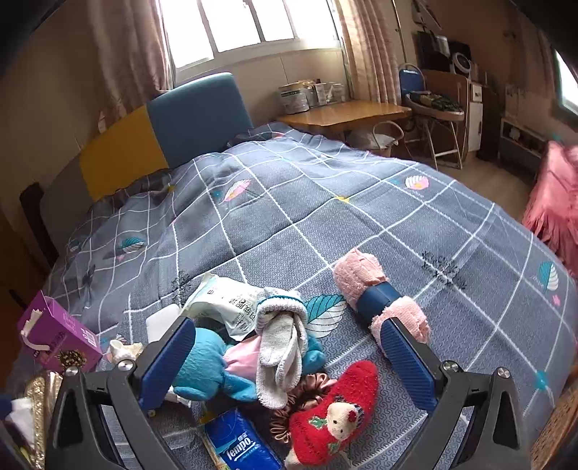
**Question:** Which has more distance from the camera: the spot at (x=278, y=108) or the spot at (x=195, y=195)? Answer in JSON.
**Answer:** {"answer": "spot at (x=278, y=108)"}

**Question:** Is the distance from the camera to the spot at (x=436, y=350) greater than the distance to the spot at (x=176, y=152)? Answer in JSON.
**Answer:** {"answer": false}

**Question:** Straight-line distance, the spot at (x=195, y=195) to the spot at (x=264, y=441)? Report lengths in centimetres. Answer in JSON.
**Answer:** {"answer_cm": 49.4}

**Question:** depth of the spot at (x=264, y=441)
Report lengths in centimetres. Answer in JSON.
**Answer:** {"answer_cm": 13.9}

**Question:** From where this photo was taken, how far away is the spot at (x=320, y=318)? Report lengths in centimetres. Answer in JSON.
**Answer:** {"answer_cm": 23.9}

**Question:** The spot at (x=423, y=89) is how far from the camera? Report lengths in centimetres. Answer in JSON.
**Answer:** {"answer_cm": 115.2}

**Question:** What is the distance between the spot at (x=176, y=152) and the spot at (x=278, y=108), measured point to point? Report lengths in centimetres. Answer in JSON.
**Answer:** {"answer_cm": 65.7}

